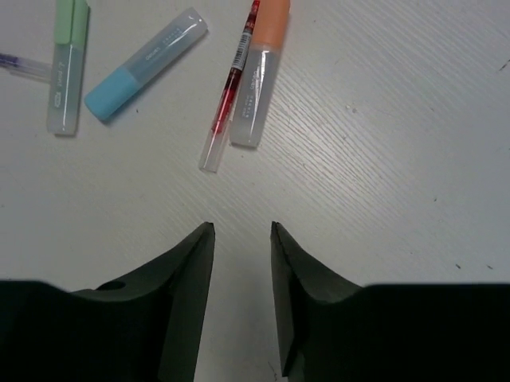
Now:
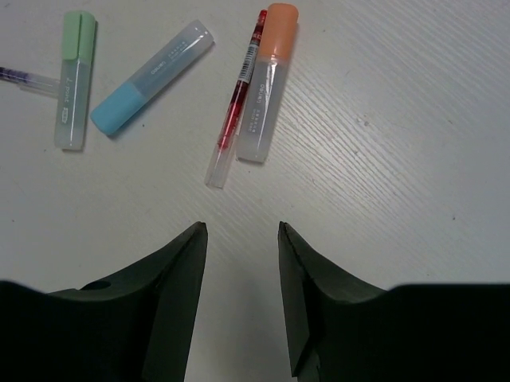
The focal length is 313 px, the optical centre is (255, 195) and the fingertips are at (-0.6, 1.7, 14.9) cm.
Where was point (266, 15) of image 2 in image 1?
[259, 5]
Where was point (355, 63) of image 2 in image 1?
[343, 52]
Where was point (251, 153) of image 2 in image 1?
[244, 138]
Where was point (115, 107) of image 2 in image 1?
[110, 92]
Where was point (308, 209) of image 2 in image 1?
[299, 192]
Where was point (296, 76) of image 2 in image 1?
[288, 64]
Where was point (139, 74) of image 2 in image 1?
[134, 59]
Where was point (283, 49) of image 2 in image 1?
[275, 38]
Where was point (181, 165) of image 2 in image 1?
[175, 150]
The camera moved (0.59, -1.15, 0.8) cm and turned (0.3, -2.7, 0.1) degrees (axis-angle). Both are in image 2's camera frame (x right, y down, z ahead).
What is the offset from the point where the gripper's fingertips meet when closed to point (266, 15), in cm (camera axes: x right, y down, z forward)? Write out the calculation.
Same point in image 1: (259, 5)
Lens distortion: small
Corrected for the turn = (259, 5) rotated by (-0.3, 2.7, -0.1) degrees = (273, 7)
Disparity in y = 7 - 15 = -8 px, too small to triangulate
Depth by eye ≈ 23.2 cm
Right of the camera ≈ 0.8 cm
Down from the camera ≈ -13.5 cm
From the fingertips = (right, down, depth) - fingertips = (0.8, -13.5, 23.2) - (-0.6, 1.7, 14.9) = (1.4, -15.2, 8.3) cm
Between the fingers? no
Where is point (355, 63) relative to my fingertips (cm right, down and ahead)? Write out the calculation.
Same point in image 1: (343, 52)
Lens distortion: small
Corrected for the turn = (343, 52) rotated by (-0.3, 2.7, -0.1) degrees = (359, 52)
Disparity in y = 52 - 63 = -11 px
Pixels from centre = 52 - 195 = -143 px
Depth = (focal length × move down - pixels from centre × move ahead) / disparity = (313 × (-1.15) - (-143) × 0.8) / (-11) = (-359.95 - (-114.4)) / (-11) = -245.55 / (-11) = 22.3 cm
Right of the camera ≈ 7.2 cm
Down from the camera ≈ -9.6 cm
From the fingertips = (right, down, depth) - fingertips = (7.2, -9.6, 22.3) - (-0.6, 1.7, 14.9) = (7.8, -11.3, 7.4) cm
Between the fingers? no
